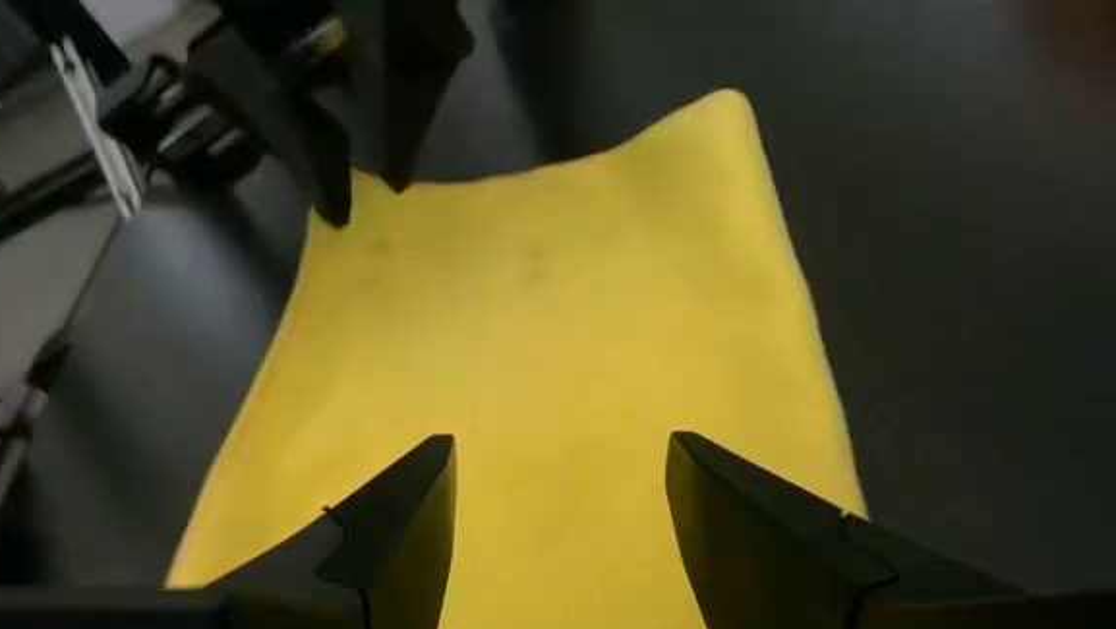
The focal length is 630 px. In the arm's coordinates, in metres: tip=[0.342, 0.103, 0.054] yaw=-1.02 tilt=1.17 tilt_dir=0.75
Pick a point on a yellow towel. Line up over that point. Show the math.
Yellow towel: pixel (556, 312)
Spot straight below the gripper: (655, 598)
Offset right in the image: about -0.018 m
Offset up in the image: about 0.106 m
Image right, in the arm's axes = (cos(yaw), sin(yaw)) = (cos(-1.02), sin(-1.02)) = (0.523, -0.852)
Image up, in the arm's axes = (-sin(yaw), cos(yaw)) = (0.852, 0.523)
Move = offset right * image right + offset up * image up = -0.018 * (0.523, -0.852) + 0.106 * (0.852, 0.523) = (0.081, 0.071) m
Goal = tip + move = (0.342, 0.103) + (0.081, 0.071) = (0.423, 0.174) m
Length of the move = sqrt(0.081^2 + 0.071^2) = 0.108 m
Lined up before moving (within 0.02 m)? 0.108 >= 0.02, so no
